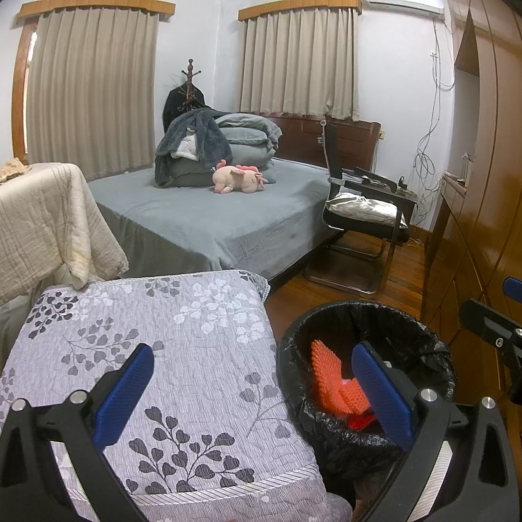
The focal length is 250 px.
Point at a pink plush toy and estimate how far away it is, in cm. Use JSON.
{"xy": [229, 178], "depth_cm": 130.6}
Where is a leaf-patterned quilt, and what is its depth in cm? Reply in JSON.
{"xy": [209, 446], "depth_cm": 26.4}
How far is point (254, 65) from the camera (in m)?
2.11
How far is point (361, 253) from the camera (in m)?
1.68
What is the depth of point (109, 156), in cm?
205.4
